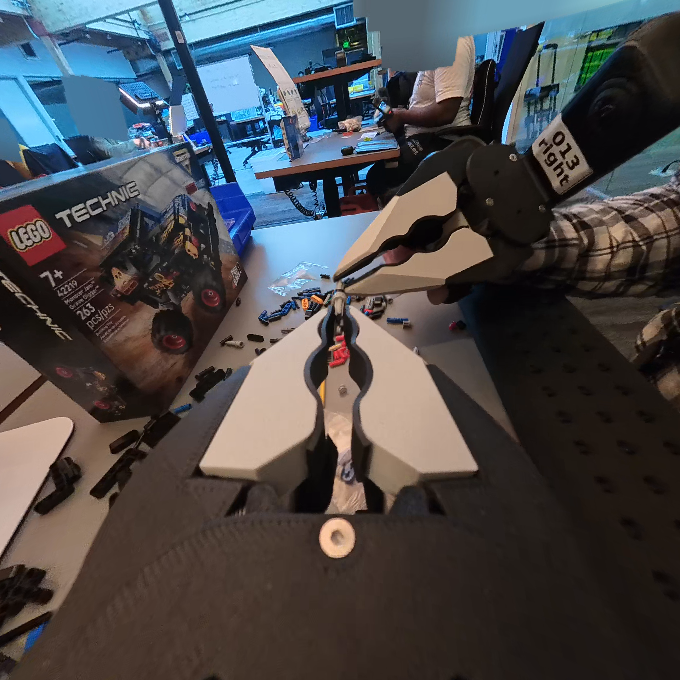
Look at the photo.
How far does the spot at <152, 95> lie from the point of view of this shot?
94.1 inches.
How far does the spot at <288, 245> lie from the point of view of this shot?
21.7 inches.
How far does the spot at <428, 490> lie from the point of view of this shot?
2.4 inches.
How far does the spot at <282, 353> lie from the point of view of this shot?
4.0 inches.
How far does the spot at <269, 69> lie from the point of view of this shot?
64.5 inches.
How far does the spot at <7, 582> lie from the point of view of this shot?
7.2 inches.
